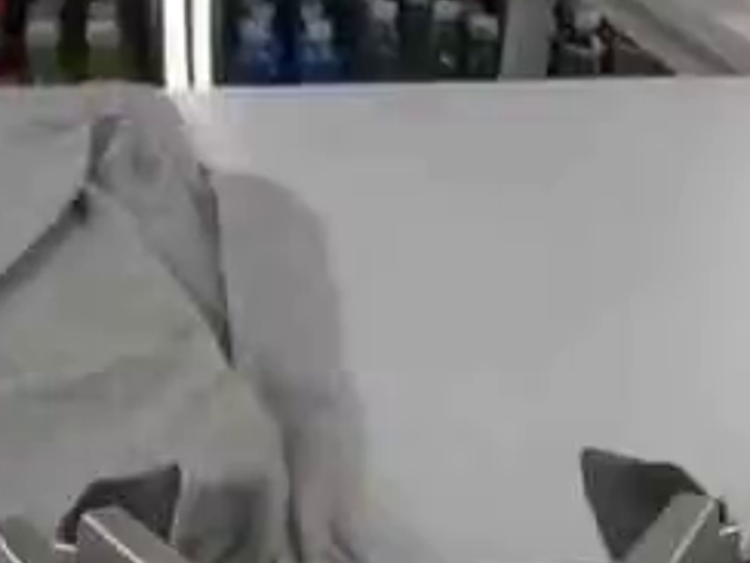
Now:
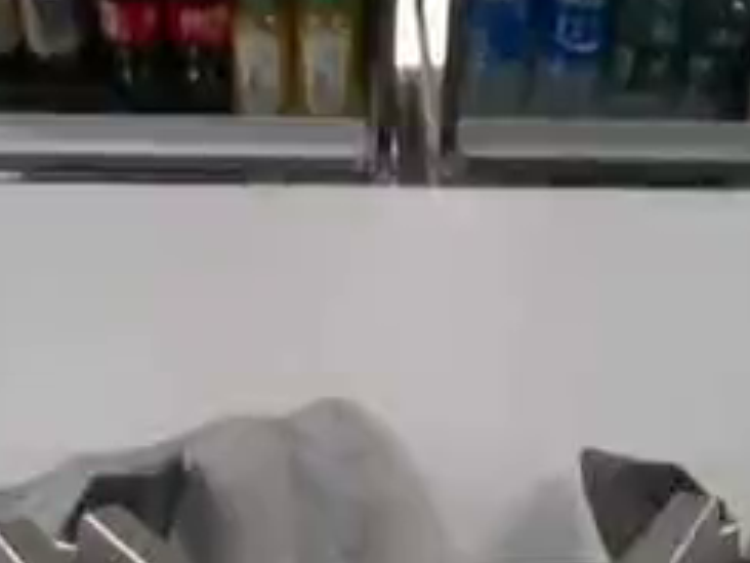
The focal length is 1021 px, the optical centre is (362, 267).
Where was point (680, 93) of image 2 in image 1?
hidden
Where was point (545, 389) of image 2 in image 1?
[240, 164]
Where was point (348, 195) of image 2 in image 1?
[122, 92]
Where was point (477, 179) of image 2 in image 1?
hidden
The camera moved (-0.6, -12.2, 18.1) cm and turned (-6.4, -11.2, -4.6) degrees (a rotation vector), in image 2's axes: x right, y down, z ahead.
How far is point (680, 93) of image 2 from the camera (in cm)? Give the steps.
In image 1: hidden, so can't triangulate
Depth by eye ≈ 110.7 cm
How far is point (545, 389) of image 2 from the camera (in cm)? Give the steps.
In image 1: (240, 164)
Lens distortion: small
Corrected for the turn = (240, 164) rotated by (6.4, 11.2, 4.6) degrees = (453, 46)
Shift in y = 46 − 389 = -343 px
Pixels from centre = 46 − 267 = -221 px
Depth = (focal length × move down − pixels from centre × move ahead) ÷ shift = (1021 × (-12.2) − (-221) × 18.1) ÷ (-343) = (-12456.2 − (-4000.1)) ÷ (-343) = -8456.1 ÷ (-343) = 24.7 cm
